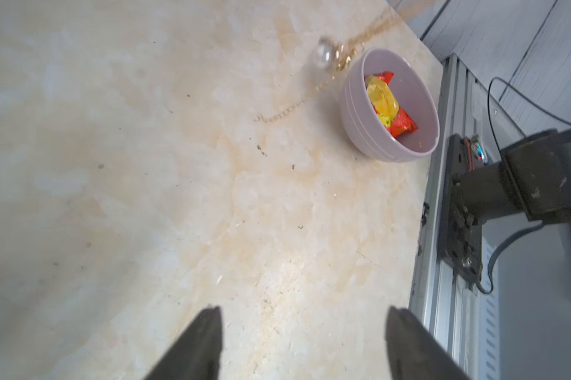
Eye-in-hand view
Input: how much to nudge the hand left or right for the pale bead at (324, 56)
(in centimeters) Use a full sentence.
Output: The side-to-side move that centers the gripper on the pale bead at (324, 56) is 3.5 cm to the right.
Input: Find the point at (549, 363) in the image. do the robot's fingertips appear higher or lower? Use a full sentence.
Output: In the image, the robot's fingertips appear higher than the point at (549, 363).
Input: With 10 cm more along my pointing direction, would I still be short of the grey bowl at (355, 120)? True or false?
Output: True
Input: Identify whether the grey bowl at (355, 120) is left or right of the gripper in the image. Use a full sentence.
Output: Relative to the gripper, the grey bowl at (355, 120) is on the right.
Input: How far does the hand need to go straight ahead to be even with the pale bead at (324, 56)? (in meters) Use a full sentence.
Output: Along where the gripper points, the separation between its tips and the pale bead at (324, 56) is 0.291 m.
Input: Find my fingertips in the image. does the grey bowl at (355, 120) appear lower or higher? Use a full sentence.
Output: The grey bowl at (355, 120) is higher in the image.
